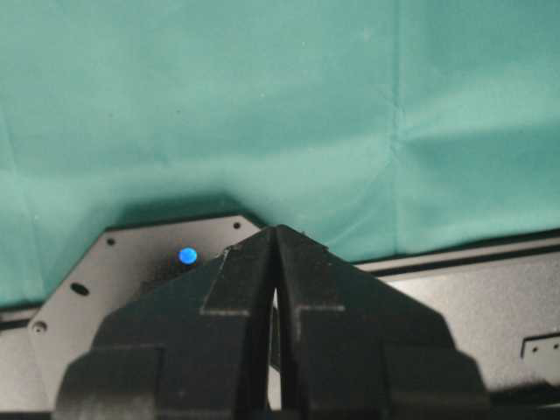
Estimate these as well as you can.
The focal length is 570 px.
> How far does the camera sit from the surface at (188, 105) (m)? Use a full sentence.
The surface at (188, 105) lies at roughly 0.337 m from the camera.
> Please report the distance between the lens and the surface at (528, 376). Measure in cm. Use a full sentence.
The surface at (528, 376) has a depth from the camera of 52.1 cm.
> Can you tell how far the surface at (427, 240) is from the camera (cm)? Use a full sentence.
The distance from the camera to the surface at (427, 240) is 41.7 cm.
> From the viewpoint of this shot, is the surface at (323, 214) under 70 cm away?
Yes
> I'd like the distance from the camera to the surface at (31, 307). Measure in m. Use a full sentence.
The camera sees the surface at (31, 307) at a depth of 0.375 m.
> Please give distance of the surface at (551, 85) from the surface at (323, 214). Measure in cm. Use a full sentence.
Measured point to point, the surface at (551, 85) and the surface at (323, 214) are 17.6 cm apart.
